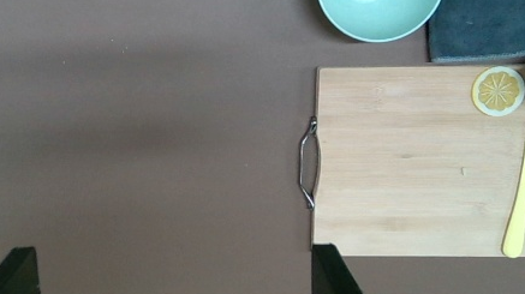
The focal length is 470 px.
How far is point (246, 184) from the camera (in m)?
0.567
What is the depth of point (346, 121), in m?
0.539
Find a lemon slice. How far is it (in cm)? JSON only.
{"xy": [499, 87], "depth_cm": 52.6}
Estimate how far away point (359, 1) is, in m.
0.516
